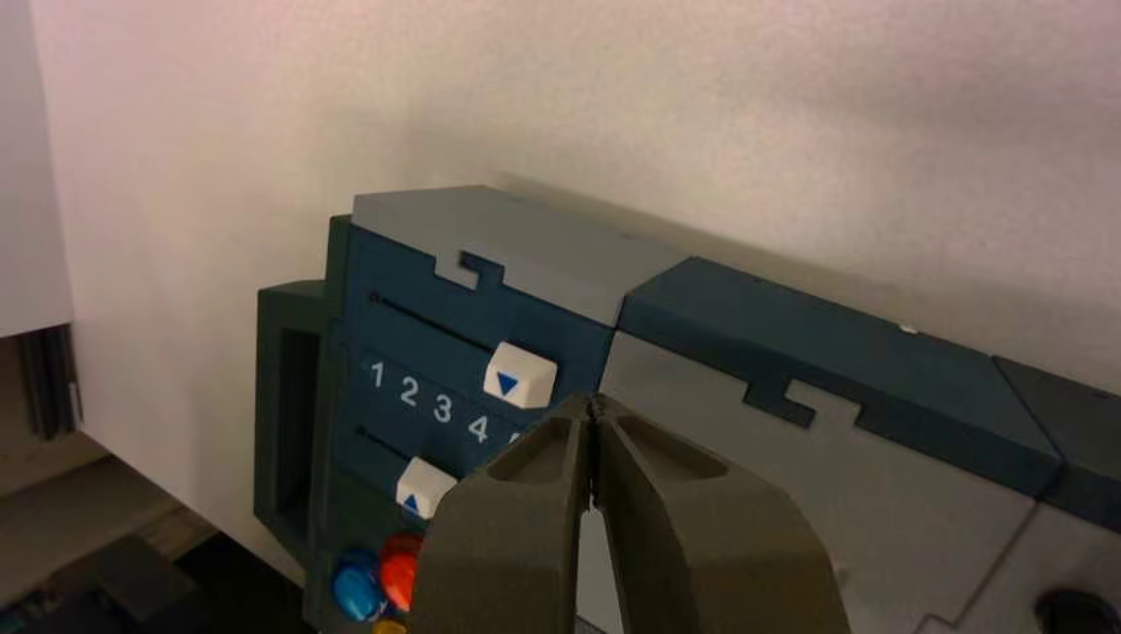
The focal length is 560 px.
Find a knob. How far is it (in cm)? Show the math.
Position in the image: (520, 377)
Endpoints: (487, 364), (552, 391)
Size in the image = √((552 - 487)² + (391 - 364)²) = 70 px
True size ≈ 2.0 cm
Depth = focal length · true size / size in the image = 560 · 2.0 / 70 = 16.0 cm
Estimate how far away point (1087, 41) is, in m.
0.160
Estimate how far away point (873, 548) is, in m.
0.136
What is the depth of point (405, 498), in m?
0.188
